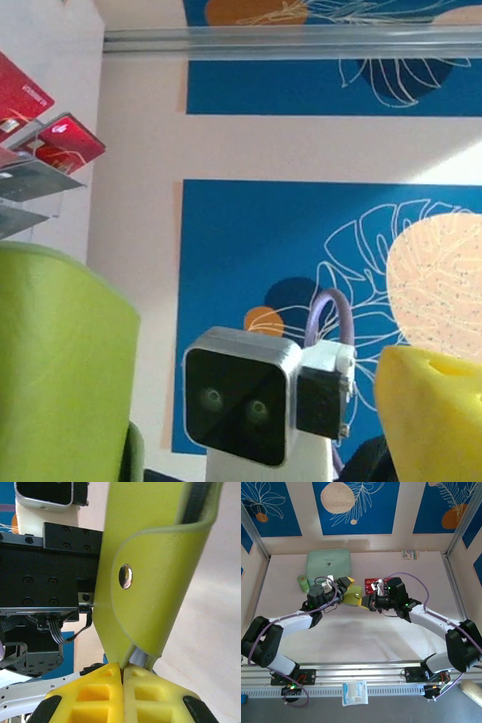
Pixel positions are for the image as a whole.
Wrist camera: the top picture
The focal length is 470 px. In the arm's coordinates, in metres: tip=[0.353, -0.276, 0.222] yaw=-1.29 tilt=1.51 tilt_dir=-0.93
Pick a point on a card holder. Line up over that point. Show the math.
Card holder: pixel (20, 364)
Spot straight below the gripper: (117, 369)
Gap right in the image ≈ -0.036 m
Gap up in the image ≈ 0.018 m
Image right, in the arm's axes = (cos(yaw), sin(yaw)) = (cos(-1.29), sin(-1.29)) = (0.277, -0.961)
Image up, in the arm's axes = (-sin(yaw), cos(yaw)) = (0.961, 0.277)
Move = gap right × image right + gap up × image up = -0.036 × (0.277, -0.961) + 0.018 × (0.961, 0.277) = (0.007, 0.040) m
Target = tip + move = (0.353, -0.276) + (0.007, 0.040) = (0.360, -0.236) m
Distance to move = √(0.007² + 0.040²) = 0.041 m
Lined up to begin with (within 0.02 m)? 0.041 ≥ 0.02, so no
